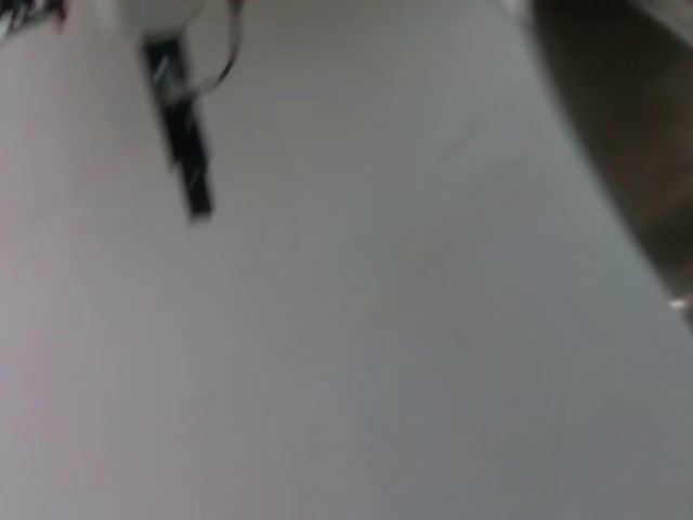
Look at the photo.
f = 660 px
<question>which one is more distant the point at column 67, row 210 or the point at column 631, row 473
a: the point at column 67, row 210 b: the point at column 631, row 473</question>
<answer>a</answer>
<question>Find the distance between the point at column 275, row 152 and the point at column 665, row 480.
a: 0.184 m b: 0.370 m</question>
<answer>b</answer>
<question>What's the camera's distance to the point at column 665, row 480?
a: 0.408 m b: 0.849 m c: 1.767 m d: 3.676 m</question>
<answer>a</answer>
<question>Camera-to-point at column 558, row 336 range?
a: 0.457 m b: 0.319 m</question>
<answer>a</answer>
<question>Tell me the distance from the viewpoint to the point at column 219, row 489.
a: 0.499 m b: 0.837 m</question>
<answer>a</answer>
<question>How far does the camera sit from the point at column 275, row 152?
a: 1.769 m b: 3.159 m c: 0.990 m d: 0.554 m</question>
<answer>d</answer>
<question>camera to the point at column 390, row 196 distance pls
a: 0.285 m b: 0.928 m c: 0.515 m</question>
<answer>c</answer>
